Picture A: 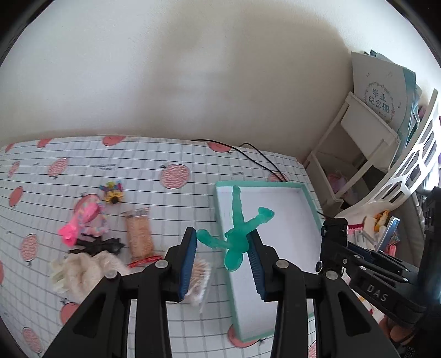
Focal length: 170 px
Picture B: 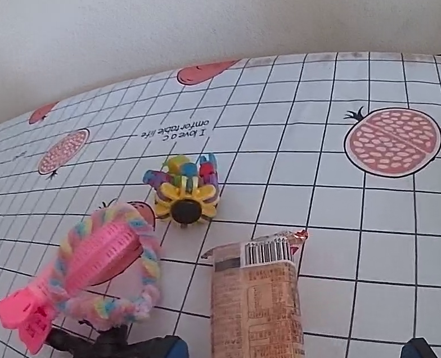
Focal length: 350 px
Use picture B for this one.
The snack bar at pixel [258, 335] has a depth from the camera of 13 centimeters.
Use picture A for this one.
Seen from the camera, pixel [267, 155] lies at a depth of 47 centimeters.
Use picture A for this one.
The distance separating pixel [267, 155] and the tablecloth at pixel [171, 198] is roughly 30 centimeters.
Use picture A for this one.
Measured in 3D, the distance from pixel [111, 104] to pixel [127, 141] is 13 centimeters.
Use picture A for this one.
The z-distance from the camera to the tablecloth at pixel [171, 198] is 32 centimeters.
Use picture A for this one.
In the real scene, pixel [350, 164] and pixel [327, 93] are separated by 41 centimeters, point to point.
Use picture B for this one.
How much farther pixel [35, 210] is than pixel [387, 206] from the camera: 13 centimeters.
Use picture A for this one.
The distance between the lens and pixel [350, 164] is 63 centimeters.
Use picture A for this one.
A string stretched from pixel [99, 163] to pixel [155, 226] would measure 21 centimeters.
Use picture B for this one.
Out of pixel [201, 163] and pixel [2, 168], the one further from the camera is pixel [2, 168].
